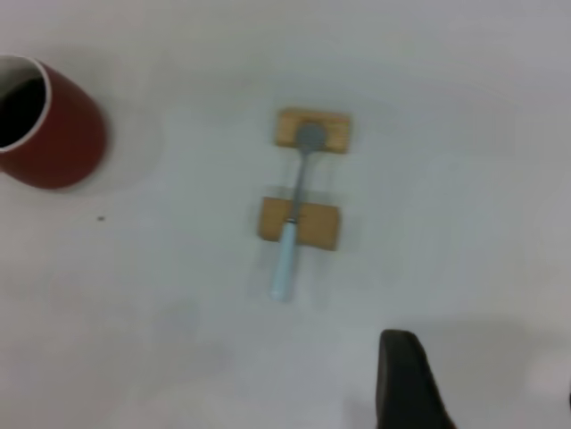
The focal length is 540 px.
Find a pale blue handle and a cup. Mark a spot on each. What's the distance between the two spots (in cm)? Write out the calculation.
Pale blue handle: at (282, 276), depth ~ 40.1 cm
Cup: at (52, 125), depth ~ 40.7 cm
Gap in the image plane ~ 20.5 cm
Depth gap = 40.7 - 40.1 = 0.6 cm
Total distance = sqrt(gap in the image plane**2 + depth gap**2) = sqrt(20.5**2 + 0.6**2) = 20.5 cm
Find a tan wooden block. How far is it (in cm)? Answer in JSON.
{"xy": [319, 221], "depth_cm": 42.4}
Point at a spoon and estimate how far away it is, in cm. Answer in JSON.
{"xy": [312, 134], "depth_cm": 46.3}
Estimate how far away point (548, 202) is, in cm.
43.4
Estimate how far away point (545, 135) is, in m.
0.45
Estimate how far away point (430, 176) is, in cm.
45.2
